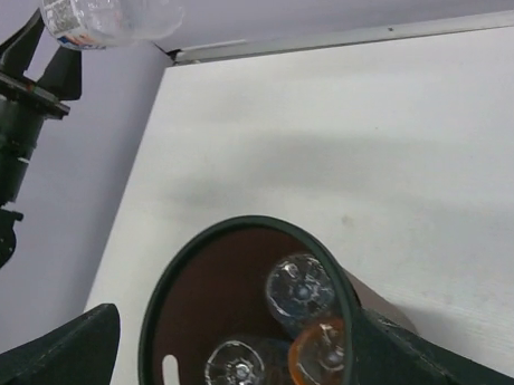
Looking at this frame, how far are the fingertips from the held bottle at (111, 16)? [meters] 0.320
Relative to the gripper, how far over to the left or right is the orange bottle at (324, 362)? [meters] Count right as positive. +0.062
How far past the fingertips, in the pointing direction, is the orange bottle at (324, 362)? [meters] 0.066
How far does the hand need to go straight ahead to be even with the bin at (180, 328)? [meters] 0.127
Relative to my gripper, is the bin at (180, 328) on the left or the right? left
